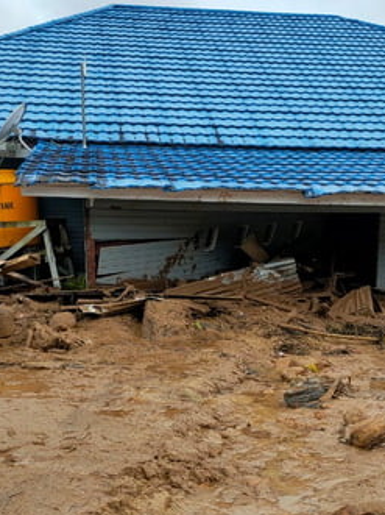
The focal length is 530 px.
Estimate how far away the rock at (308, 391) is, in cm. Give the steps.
Edge pixels: (283, 393), (329, 390)
Real span: about 37.9 cm
Span in the image = sqrt((329 - 283)^2 + (393 - 390)^2) = 46 px
Depth = focal length * real span / span in the image = 530 * 37.9 / 46 = 436.7 cm
